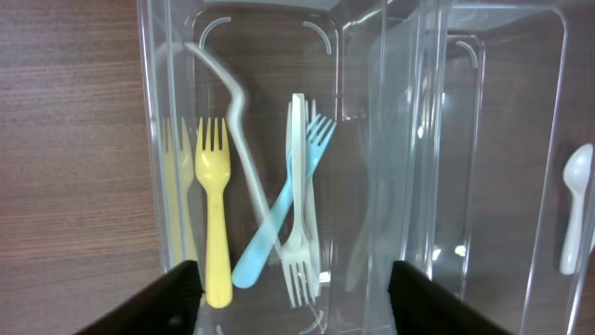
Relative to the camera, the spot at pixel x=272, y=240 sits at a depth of 0.26 m.
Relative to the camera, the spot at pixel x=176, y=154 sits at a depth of 0.23 m.
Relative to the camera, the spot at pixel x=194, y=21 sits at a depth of 0.21 m.
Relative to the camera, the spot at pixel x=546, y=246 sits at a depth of 0.34 m.
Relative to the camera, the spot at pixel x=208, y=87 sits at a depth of 0.23 m.
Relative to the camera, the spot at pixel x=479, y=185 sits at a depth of 0.30 m.
